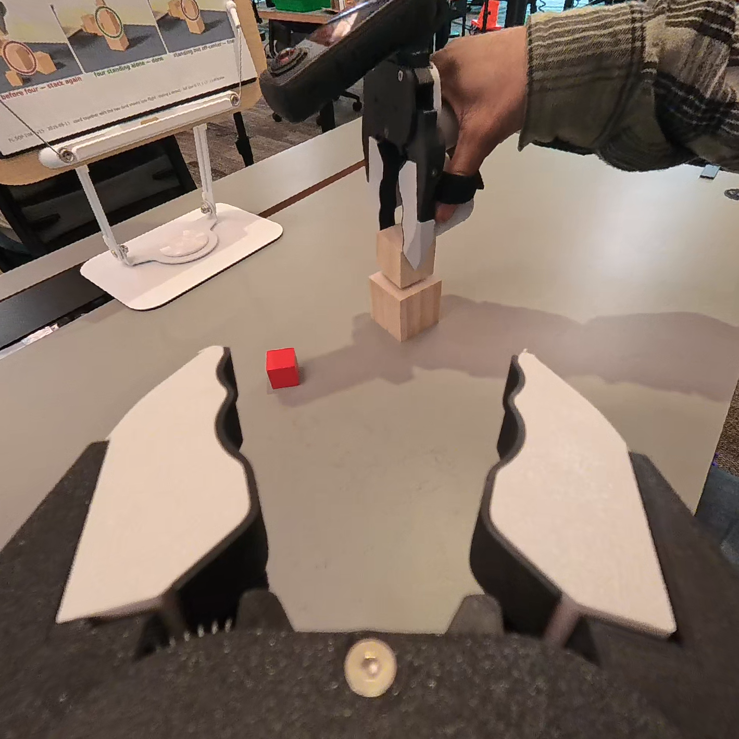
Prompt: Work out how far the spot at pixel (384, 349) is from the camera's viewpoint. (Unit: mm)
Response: 410 mm

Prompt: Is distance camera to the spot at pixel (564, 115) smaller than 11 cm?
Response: no

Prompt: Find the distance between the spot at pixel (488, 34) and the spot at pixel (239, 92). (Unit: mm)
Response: 316 mm

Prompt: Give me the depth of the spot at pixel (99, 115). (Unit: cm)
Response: 40.2 cm

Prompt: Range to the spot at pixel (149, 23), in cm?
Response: 41.2 cm

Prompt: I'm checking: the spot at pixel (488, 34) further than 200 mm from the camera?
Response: yes

